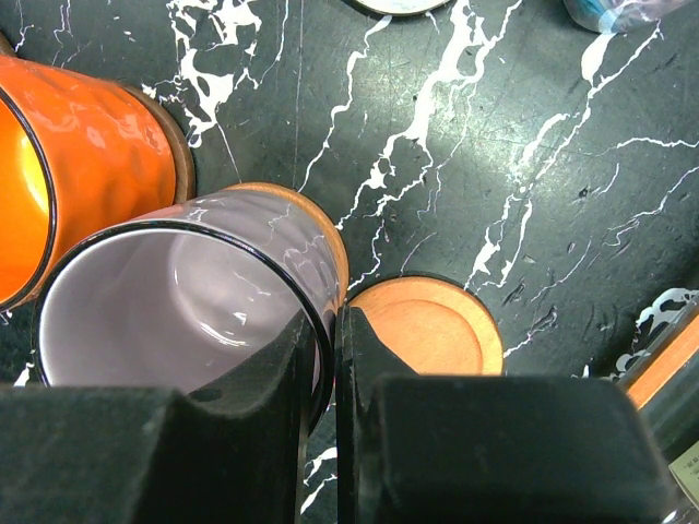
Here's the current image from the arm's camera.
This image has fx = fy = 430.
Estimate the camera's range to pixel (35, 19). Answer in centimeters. 20.5 cm or so.
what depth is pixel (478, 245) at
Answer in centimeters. Around 21.0 cm.
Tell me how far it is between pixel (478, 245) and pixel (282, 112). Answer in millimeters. It's about 114 mm.
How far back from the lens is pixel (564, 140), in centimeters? Depth: 19.3 cm.
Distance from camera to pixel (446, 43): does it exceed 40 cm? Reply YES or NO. NO
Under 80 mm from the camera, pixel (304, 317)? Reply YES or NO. NO
